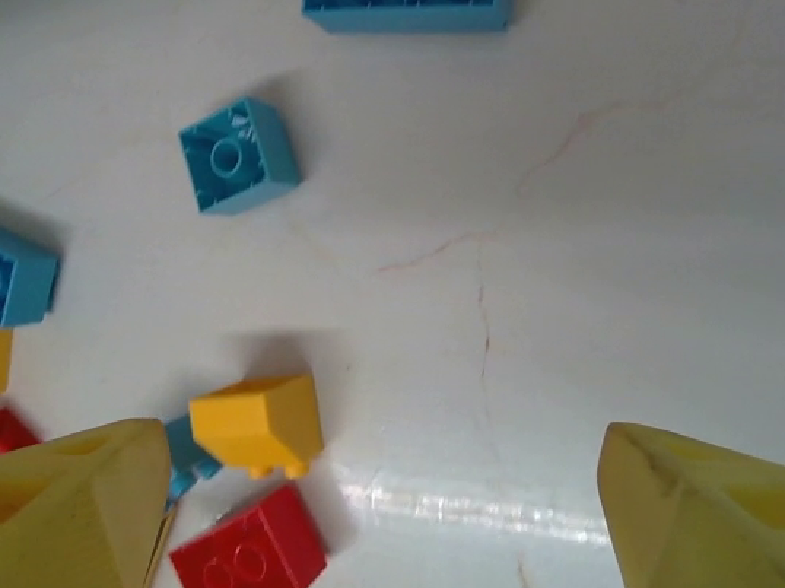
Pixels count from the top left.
[request] If you spun the picture half a turn, which of the red lego @ (267, 550) or the blue brick @ (238, 151) would sit higher in the frame?
[reply] The red lego.
[request] If I pad the canvas so the red lego @ (267, 550) ends up centred, which side needs the extra padding, left or right?
[reply] Left.
